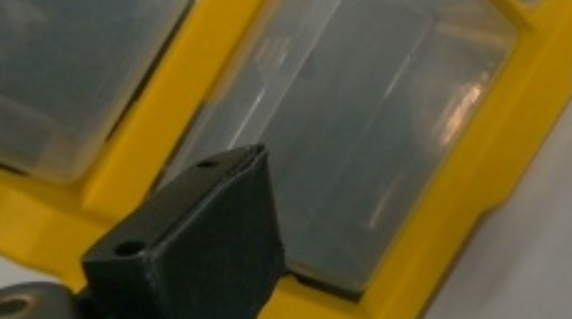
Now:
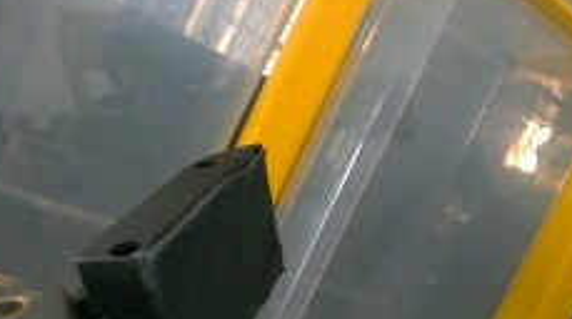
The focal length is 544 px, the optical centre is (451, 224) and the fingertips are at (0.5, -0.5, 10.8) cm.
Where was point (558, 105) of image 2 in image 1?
[466, 52]
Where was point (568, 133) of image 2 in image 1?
[473, 77]
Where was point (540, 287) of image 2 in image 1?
[437, 209]
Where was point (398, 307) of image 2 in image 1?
[304, 217]
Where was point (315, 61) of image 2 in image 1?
out of view
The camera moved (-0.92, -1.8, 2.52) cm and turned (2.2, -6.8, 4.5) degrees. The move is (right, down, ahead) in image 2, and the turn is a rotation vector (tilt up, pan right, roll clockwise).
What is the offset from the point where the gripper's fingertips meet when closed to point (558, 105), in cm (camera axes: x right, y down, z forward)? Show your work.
Same point in image 1: (466, 52)
Lens distortion: small
Without the rotation = (466, 52) rotated by (-2.2, 6.8, -4.5) degrees = (518, 70)
Disparity in x = 518 - 558 = -40 px
Pixels from centre = 518 - 451 = 67 px
Depth = (focal length * move right - pixels from centre * move ahead) / disparity = (544 * (-0.92) - 67 * 2.52) / (-40) = (-500.48 - 168.84) / (-40) = -669.32 / (-40) = 16.7 cm
Right of the camera = (x - centre x) * depth / focal length = (558 - 451) * 16.7 / 544 = 3.3 cm
Down from the camera = (y - centre y) * depth / focal length = (105 - 224) * 16.7 / 544 = -3.7 cm
From the fingertips = (right, down, depth) - fingertips = (3.3, -3.7, 16.7) - (0.5, -0.5, 10.8) = (2.8, -3.2, 5.9) cm
Is that point where the fingertips would close? no
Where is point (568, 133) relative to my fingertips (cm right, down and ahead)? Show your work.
Same point in image 1: (473, 77)
Lens distortion: small
Without the rotation = (473, 77) rotated by (-2.2, 6.8, -4.5) degrees = (527, 94)
Disparity in x = 527 - 568 = -41 px
Pixels from centre = 527 - 451 = 76 px
Depth = (focal length * move right - pixels from centre * move ahead) / disparity = (544 * (-0.92) - 76 * 2.52) / (-41) = (-500.48 - 191.52) / (-41) = -692 / (-41) = 16.9 cm
Right of the camera = (x - centre x) * depth / focal length = (568 - 451) * 16.9 / 544 = 3.6 cm
Down from the camera = (y - centre y) * depth / focal length = (133 - 224) * 16.9 / 544 = -2.8 cm
From the fingertips = (right, down, depth) - fingertips = (3.6, -2.8, 16.9) - (0.5, -0.5, 10.8) = (3.1, -2.3, 6.1) cm
Is that point where the fingertips would close? no
